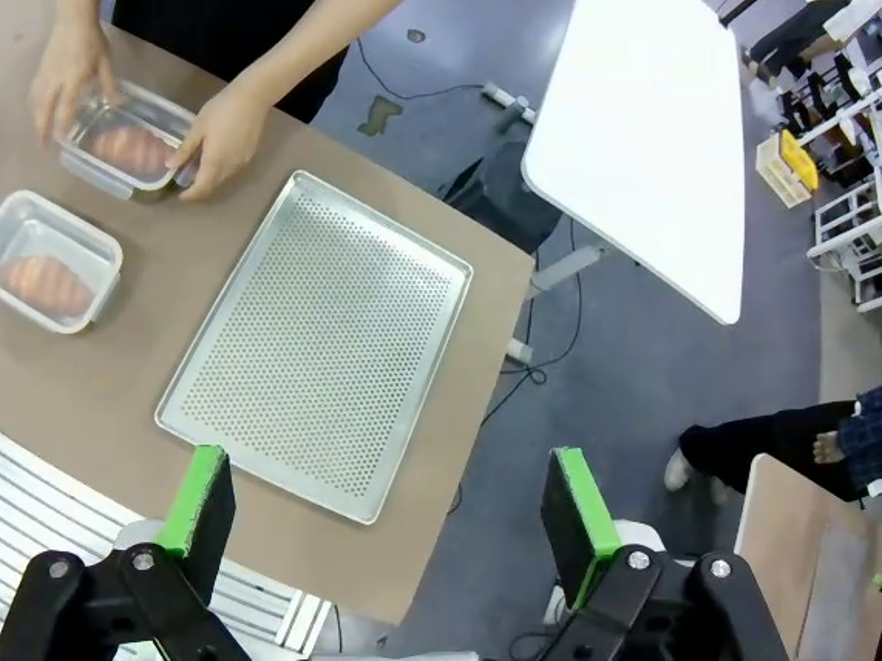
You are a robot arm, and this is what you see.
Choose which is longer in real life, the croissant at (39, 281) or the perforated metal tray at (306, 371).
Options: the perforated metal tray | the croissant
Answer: the perforated metal tray
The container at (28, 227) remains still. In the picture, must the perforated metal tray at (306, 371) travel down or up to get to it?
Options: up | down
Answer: up
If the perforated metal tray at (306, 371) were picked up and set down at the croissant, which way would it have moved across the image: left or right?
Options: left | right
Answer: left
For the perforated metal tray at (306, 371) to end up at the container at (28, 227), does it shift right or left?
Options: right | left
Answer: left
